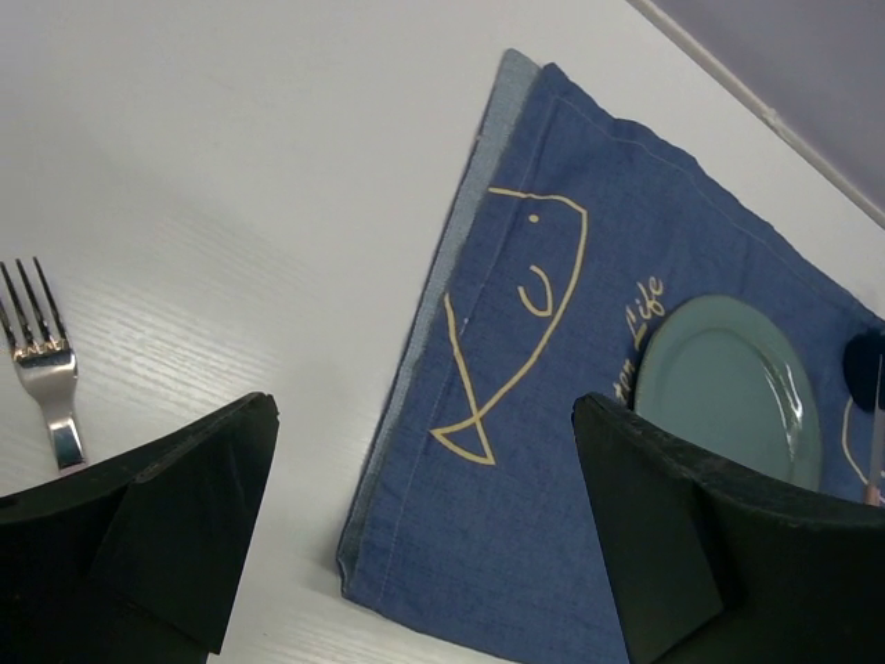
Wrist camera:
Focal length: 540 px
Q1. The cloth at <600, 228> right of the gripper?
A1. yep

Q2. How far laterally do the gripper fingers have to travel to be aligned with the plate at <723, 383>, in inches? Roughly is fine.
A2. 9 right

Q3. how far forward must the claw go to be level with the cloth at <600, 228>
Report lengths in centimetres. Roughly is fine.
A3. 25

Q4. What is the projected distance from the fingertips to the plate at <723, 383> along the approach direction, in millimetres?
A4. 174

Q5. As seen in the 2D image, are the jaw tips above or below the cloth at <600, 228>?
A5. below

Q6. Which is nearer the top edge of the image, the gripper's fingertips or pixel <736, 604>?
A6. the gripper's fingertips

